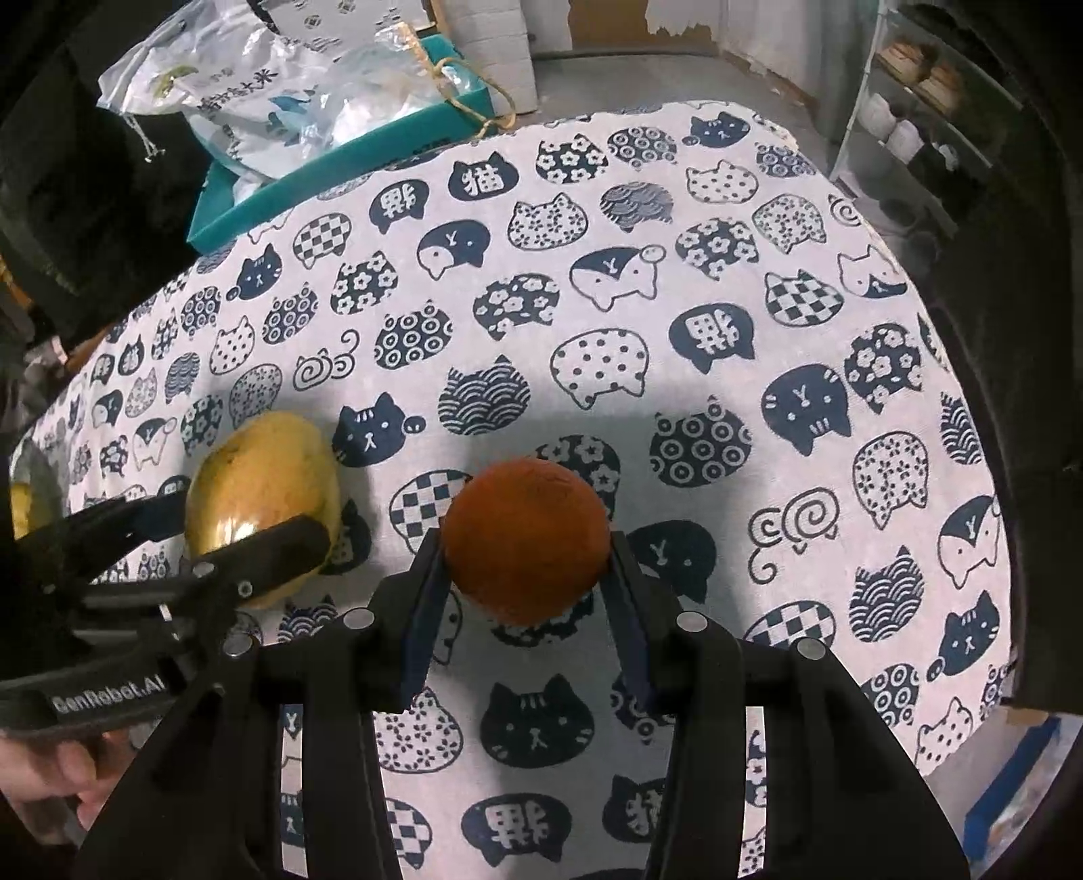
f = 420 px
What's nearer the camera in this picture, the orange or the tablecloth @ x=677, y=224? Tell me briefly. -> Should be the orange.
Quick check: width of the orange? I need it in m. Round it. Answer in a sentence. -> I'd estimate 0.04 m.
